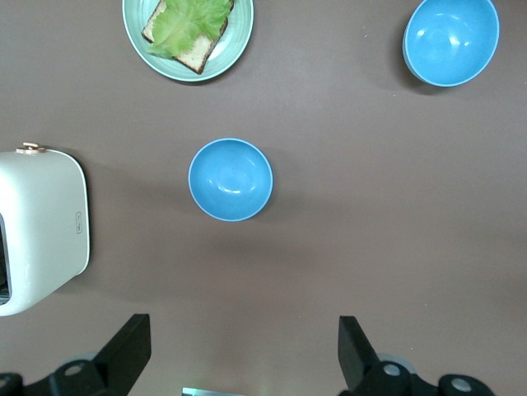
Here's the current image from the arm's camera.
If someone looks at a mirrored copy of this photo, which side, right or left, should they search for the white toaster?
Right.
If this photo were flipped left to right, which half would the white toaster appear in, left or right?
Right.
